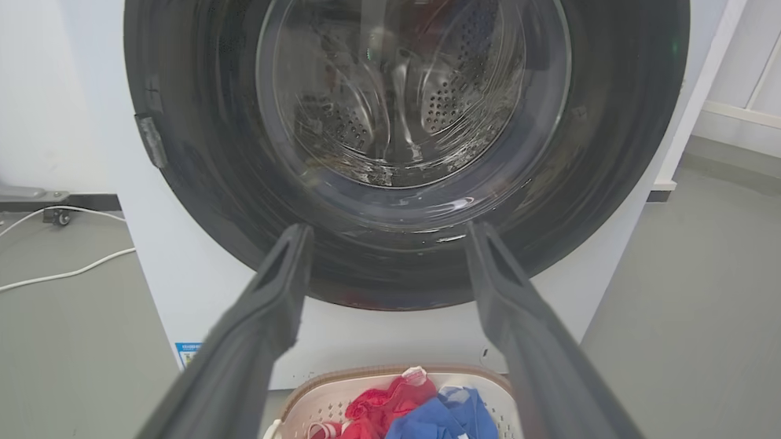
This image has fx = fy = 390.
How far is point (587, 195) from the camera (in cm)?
41.1
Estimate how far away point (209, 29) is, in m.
0.31
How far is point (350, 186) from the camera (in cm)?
45.4
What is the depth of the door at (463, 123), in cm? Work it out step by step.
True size: about 48.6 cm
Opposite edges: (136, 123), (667, 123)
Size in the image = 667 - 136 = 531 px
Distance = focal length * true size / size in the image = 390 * 48.6 / 531 = 35.7 cm
